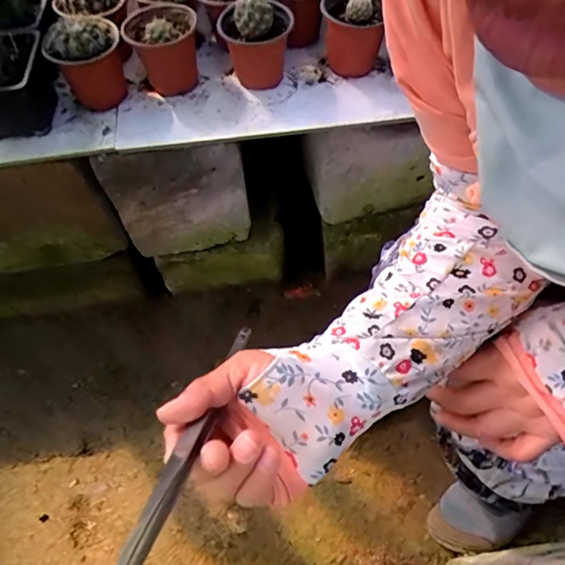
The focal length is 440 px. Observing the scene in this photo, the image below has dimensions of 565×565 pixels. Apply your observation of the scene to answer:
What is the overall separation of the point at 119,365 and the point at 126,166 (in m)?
0.429

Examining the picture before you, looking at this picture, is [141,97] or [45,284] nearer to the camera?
[141,97]

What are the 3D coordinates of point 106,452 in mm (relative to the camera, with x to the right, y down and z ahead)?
(-315, 302, 783)

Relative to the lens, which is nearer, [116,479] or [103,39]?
[103,39]

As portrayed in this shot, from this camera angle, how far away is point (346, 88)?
0.603 meters

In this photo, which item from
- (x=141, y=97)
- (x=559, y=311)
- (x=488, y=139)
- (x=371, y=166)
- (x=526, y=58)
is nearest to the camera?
(x=526, y=58)

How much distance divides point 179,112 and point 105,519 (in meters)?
0.659

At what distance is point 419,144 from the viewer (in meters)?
0.671

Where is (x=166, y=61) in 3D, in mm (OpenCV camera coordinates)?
(-155, -296, 587)

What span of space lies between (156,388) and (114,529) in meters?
0.232

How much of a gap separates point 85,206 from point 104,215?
4.7cm

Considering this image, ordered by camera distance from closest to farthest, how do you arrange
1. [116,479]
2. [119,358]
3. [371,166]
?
[371,166] → [116,479] → [119,358]

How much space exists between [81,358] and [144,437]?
19.8 centimetres

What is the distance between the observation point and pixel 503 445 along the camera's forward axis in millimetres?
359

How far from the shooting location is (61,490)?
755 millimetres

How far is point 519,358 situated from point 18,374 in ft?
2.872

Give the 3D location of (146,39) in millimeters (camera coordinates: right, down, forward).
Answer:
(-168, -301, 542)

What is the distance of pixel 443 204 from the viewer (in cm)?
34.8

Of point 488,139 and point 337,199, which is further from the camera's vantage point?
point 337,199

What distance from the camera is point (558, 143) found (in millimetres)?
183

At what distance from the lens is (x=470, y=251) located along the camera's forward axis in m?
0.316

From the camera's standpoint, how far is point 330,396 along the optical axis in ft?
0.947

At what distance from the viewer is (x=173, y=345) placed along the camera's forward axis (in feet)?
2.703
